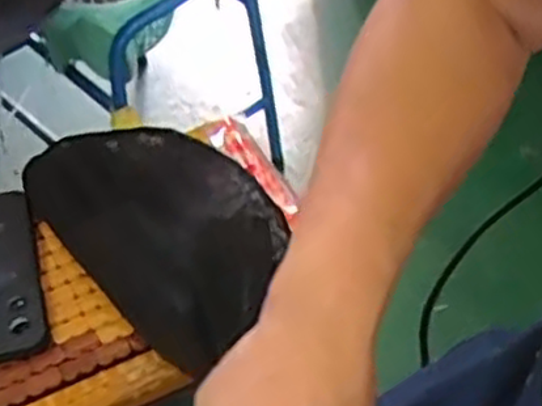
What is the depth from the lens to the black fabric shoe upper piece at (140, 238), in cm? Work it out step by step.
Edges: (61, 139), (239, 339)
Physical span parallel to the image plane ≈ 21.5 cm
Span in the image = √((239 − 61)² + (339 − 139)²) = 268 px
Focal length ≈ 850 px
Depth = focal length × physical span / span in the image = 850 × 21.5 / 268 = 68.2 cm
